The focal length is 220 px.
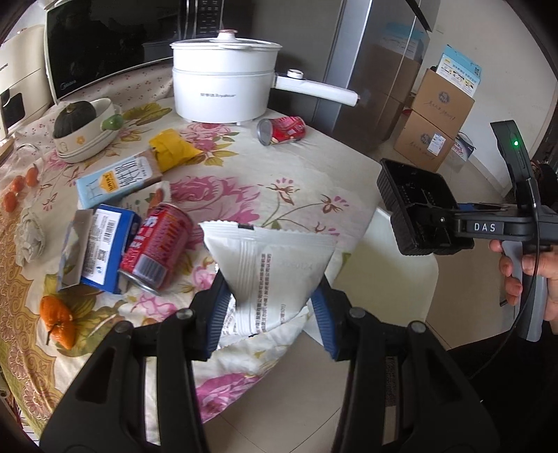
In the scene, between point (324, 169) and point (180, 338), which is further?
point (324, 169)

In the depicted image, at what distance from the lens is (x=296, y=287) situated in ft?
0.355

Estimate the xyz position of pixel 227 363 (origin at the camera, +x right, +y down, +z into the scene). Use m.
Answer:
(-0.039, 0.133, 0.162)

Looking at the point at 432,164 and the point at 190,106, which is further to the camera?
the point at 432,164

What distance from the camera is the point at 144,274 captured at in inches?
6.22

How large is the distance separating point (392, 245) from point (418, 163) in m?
1.031

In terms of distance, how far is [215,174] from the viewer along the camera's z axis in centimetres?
31.0

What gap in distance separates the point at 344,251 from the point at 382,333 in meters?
0.195

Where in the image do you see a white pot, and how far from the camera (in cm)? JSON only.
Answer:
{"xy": [223, 79], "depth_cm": 31.8}

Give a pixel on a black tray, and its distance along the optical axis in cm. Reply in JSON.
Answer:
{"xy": [415, 202], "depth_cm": 20.9}

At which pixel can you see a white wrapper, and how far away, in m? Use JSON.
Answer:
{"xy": [275, 272], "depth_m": 0.108}

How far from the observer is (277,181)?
318 mm

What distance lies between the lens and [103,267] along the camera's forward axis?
0.167 meters

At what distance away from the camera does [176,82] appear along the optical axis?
1.125 feet

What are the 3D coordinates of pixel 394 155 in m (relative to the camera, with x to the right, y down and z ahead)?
(0.752, -0.382, 1.093)

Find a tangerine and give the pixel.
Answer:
[59, 323]

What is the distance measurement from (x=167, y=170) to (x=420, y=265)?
1.653 feet

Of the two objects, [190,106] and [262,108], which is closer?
[190,106]

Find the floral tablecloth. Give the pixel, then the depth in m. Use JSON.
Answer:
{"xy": [300, 181], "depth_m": 0.325}

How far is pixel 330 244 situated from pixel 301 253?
0.049ft

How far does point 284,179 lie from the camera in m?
0.321

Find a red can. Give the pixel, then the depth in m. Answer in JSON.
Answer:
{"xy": [156, 249], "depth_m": 0.173}

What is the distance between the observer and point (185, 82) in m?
0.327
